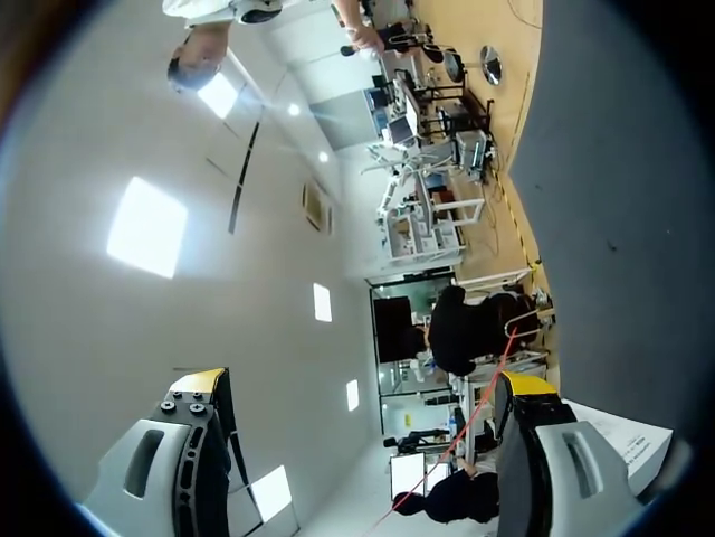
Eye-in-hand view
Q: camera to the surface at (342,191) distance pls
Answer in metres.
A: 5.513 m, roughly.
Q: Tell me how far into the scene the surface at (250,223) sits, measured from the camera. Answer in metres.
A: It's roughly 2.365 m from the lens.
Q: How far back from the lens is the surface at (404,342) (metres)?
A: Its depth is about 1.625 m.
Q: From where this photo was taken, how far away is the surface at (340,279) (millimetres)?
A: That's 4852 mm.
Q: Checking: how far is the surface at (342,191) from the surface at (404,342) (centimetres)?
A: Close to 468.9 cm.
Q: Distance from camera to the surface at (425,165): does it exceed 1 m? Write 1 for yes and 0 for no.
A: 1
